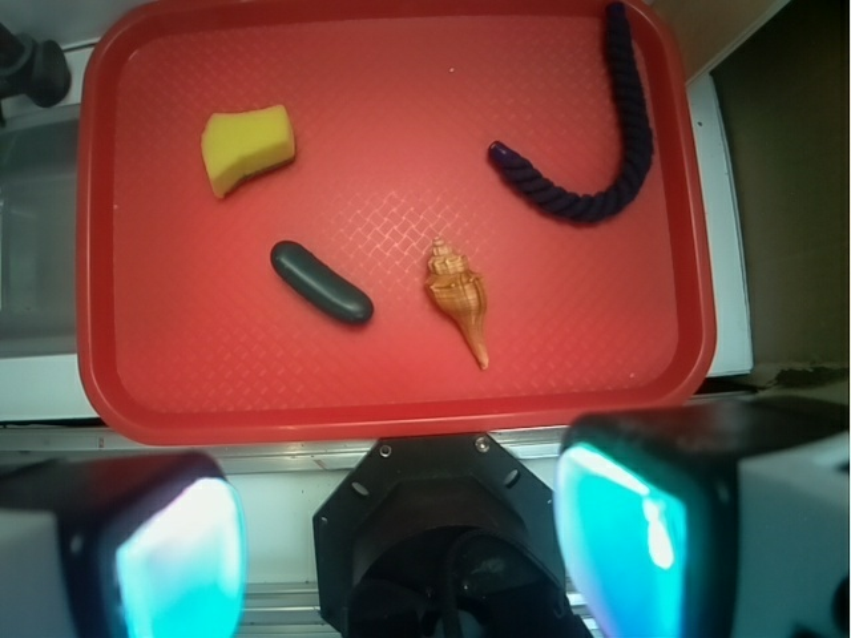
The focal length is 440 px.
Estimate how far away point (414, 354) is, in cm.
27.6
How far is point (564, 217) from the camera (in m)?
0.282
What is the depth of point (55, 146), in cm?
28.5
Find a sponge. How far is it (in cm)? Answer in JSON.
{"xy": [245, 146], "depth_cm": 26.2}
